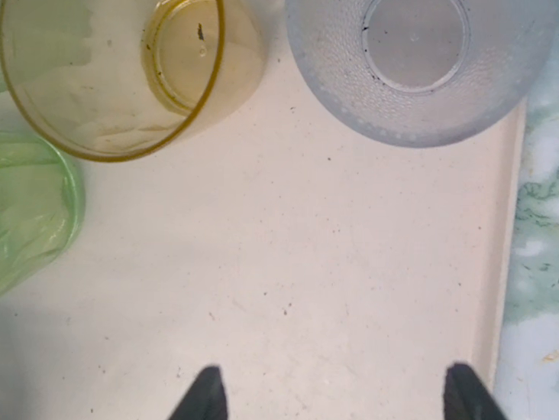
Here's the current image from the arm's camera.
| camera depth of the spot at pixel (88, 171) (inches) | 9.9 |
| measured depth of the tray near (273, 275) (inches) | 9.4 |
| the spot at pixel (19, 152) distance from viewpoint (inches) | 8.7 |
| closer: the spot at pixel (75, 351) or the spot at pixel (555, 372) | spot at pixel (555, 372) |
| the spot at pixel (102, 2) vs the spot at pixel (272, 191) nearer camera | spot at pixel (102, 2) |
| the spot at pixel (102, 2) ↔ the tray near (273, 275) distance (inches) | 5.0 |
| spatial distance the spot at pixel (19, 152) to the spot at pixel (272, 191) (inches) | 4.1 |
